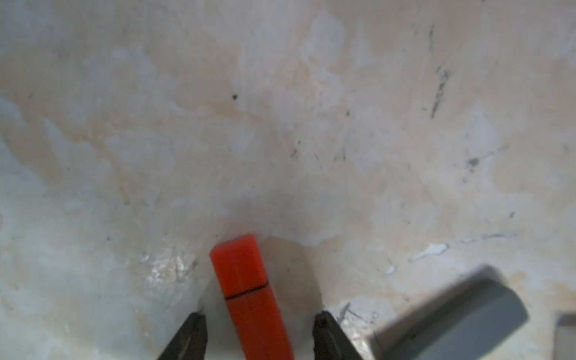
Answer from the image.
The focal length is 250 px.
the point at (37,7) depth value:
7.7 centimetres
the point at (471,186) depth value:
9.5 centimetres
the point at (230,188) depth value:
8.8 centimetres
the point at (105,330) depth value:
8.8 centimetres
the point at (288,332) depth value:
9.5 centimetres
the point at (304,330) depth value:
9.5 centimetres
